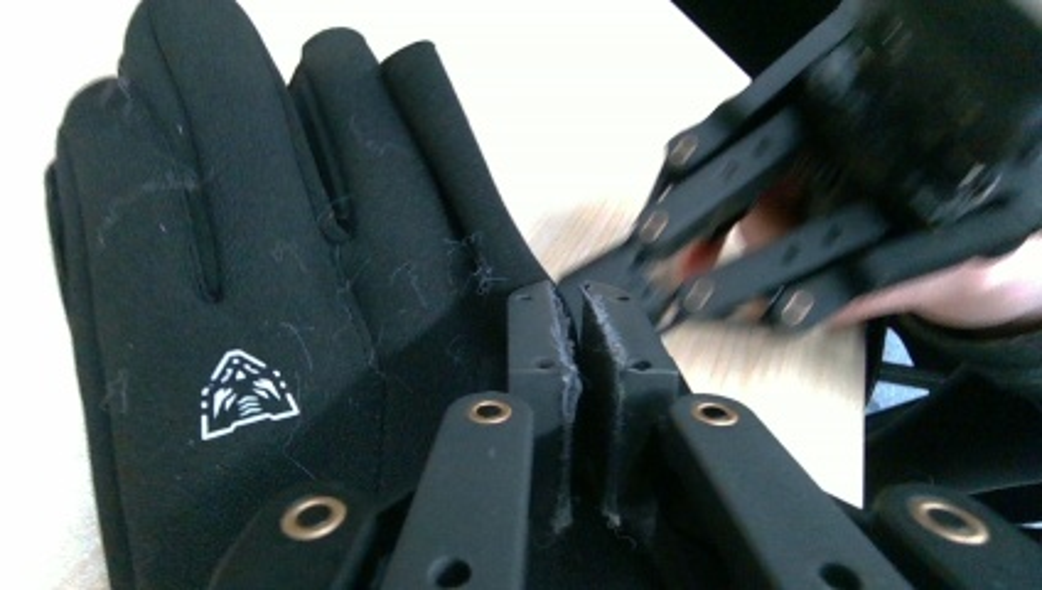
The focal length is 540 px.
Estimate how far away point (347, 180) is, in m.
0.17
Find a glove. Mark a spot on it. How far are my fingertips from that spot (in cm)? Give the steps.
Where the fingertips would meet: at (566, 330), depth ≈ 11.4 cm
Glove: at (293, 259), depth ≈ 14.3 cm
Forward = object depth − fingertip depth = 14.3 − 11.4 = 2.9 cm
Right of the fingertips ≈ -7.1 cm
Down from the fingertips ≈ -1.7 cm
Straight-line distance = √(forward² + right² + down²) = √(2.9² + (-7.1)² + (-1.7)²) = 7.9 cm
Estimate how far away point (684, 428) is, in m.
0.07
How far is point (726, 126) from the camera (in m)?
0.14
